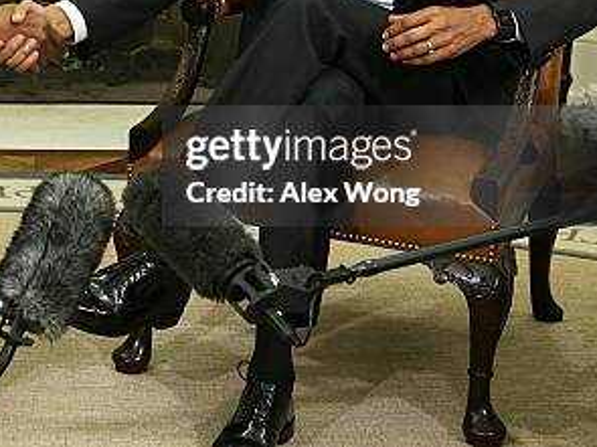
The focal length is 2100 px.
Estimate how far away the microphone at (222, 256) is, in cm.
309.4
